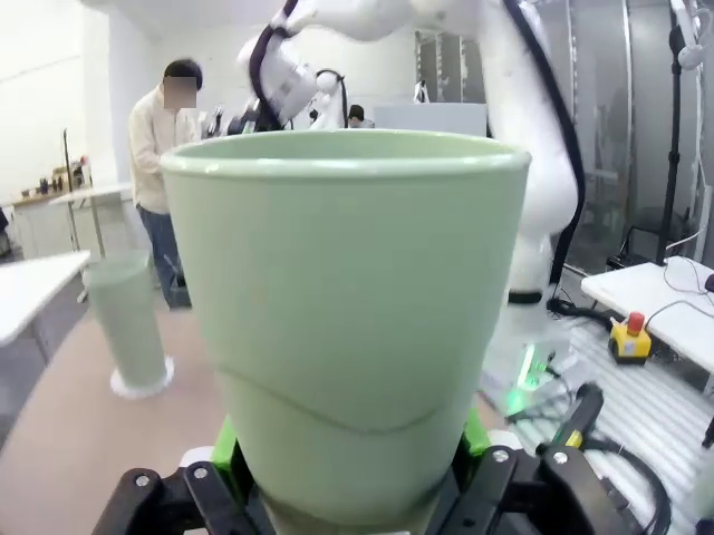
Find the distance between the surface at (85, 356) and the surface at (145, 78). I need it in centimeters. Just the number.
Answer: 439.5
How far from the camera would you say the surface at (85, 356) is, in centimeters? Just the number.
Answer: 52.4
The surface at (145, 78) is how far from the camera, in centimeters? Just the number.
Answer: 375.2
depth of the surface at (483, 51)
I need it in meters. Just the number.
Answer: 0.520
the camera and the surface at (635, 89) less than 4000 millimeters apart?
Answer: Yes
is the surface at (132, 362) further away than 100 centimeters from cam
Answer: No
